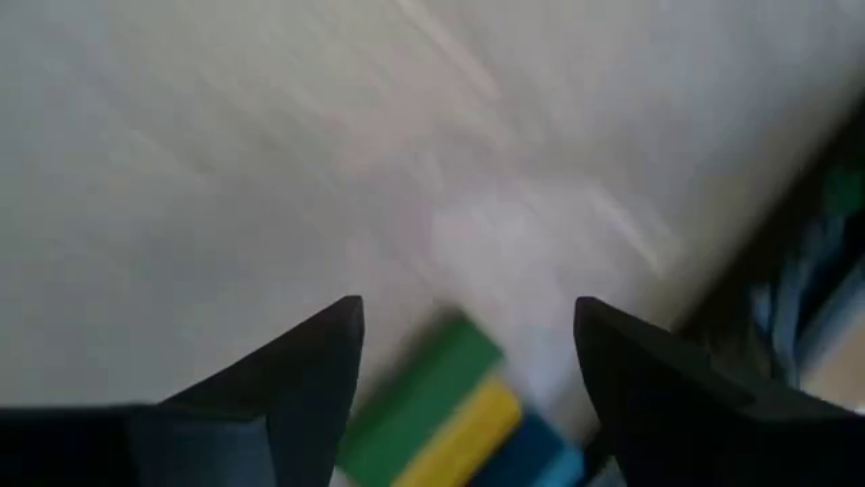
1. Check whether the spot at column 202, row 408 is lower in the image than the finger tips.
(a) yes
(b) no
a
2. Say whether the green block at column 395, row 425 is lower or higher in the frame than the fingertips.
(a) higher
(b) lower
b
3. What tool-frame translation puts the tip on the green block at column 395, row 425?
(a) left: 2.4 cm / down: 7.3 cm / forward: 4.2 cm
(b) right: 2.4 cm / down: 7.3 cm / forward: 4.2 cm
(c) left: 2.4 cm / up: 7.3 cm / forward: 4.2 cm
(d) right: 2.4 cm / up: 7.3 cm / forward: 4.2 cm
a
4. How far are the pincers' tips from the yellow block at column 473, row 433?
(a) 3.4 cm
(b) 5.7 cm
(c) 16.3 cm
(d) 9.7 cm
d
